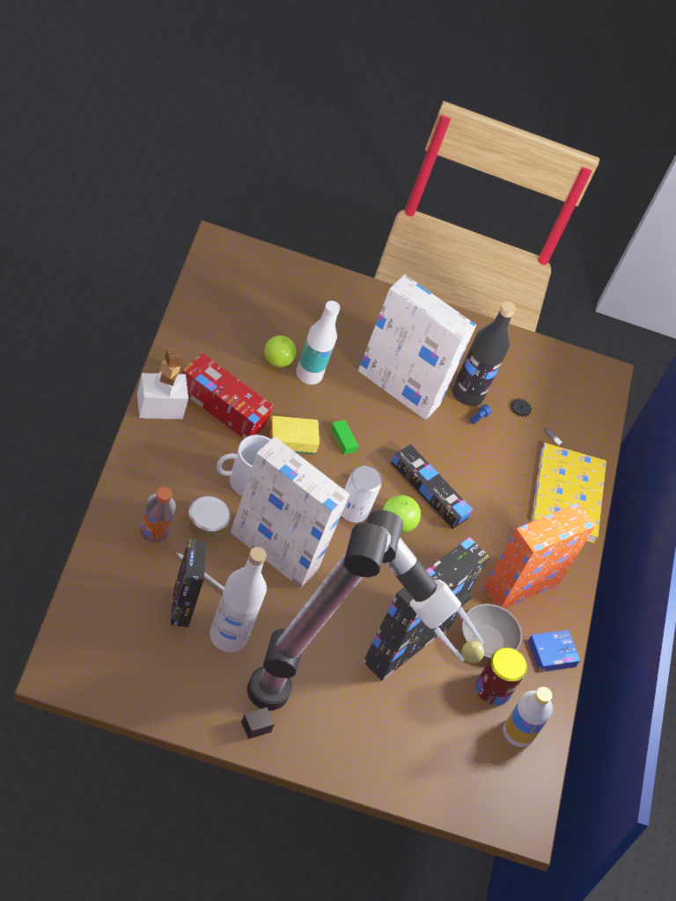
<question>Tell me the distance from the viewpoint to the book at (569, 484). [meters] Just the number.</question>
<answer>3.96</answer>
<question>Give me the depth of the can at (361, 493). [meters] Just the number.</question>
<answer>3.71</answer>
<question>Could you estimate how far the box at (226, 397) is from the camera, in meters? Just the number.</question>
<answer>3.83</answer>
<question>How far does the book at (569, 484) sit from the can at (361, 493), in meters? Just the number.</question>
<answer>0.52</answer>
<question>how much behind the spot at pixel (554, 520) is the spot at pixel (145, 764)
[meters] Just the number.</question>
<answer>0.67</answer>
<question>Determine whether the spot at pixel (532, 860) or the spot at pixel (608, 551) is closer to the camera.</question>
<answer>spot at pixel (532, 860)</answer>
